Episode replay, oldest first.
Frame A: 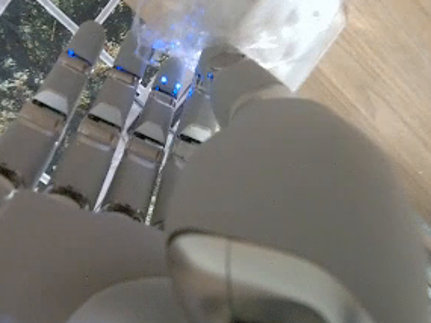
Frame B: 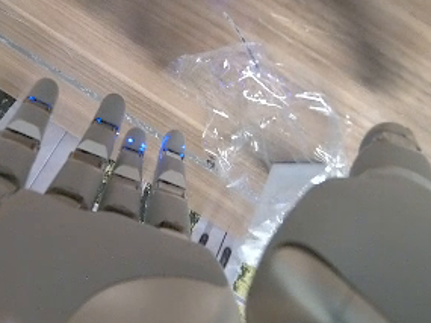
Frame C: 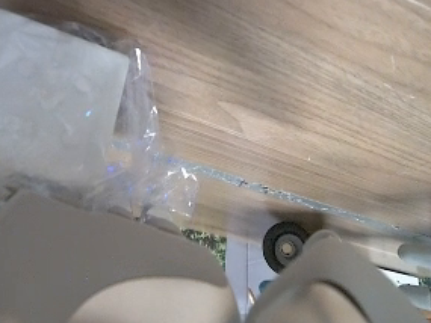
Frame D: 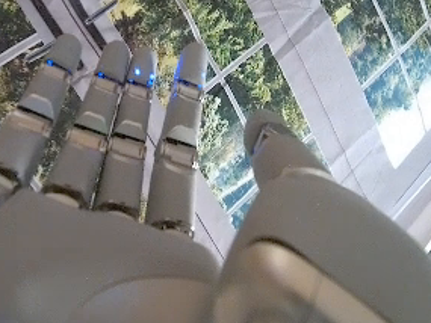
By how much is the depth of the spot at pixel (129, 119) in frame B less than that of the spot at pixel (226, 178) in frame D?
0.248 m
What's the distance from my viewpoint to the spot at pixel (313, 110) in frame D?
0.685 m
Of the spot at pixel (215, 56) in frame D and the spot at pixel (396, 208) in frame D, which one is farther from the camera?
the spot at pixel (396, 208) in frame D
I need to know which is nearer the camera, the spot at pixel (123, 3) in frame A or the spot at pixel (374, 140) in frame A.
the spot at pixel (374, 140) in frame A
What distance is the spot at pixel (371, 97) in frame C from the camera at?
0.128 m
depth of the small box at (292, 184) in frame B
0.233 m
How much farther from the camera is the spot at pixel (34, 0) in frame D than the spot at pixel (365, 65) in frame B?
0.264 m
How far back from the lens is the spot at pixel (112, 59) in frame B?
0.250 m
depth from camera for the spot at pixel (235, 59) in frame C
0.112 m
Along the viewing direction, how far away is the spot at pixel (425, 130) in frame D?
0.855 m
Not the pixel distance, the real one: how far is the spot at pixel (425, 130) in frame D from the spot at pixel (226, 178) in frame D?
0.534 m
